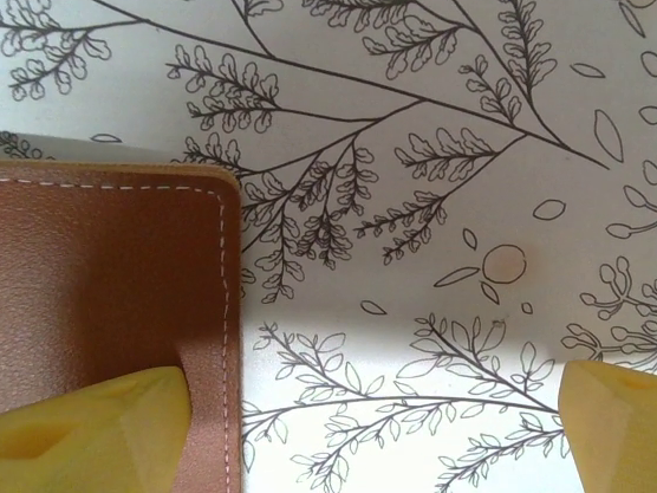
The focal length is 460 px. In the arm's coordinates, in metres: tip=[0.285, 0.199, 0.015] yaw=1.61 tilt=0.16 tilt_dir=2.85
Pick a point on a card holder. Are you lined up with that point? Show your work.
Card holder: at (115, 259)
Spot straight below the gripper: (373, 369)
Offset right in the image ≈ -0.047 m
Offset up in the image ≈ 0.029 m
Image right, in the arm's axes = (cos(yaw), sin(yaw)) = (cos(1.61), sin(1.61)) = (-0.039, 0.999)
Image up, in the arm's axes = (-sin(yaw), cos(yaw)) = (-0.999, -0.039)
Move = offset right * image right + offset up * image up = -0.047 * (-0.039, 0.999) + 0.029 * (-0.999, -0.039) = (-0.027, -0.048) m
Target = tip + move = (0.285, 0.199) + (-0.027, -0.048) = (0.258, 0.151) m
Length of the move = sqrt((-0.027)^2 + (-0.048)^2) = 0.055 m
Lined up (within 0.02 m)? 0.055 >= 0.02, so no
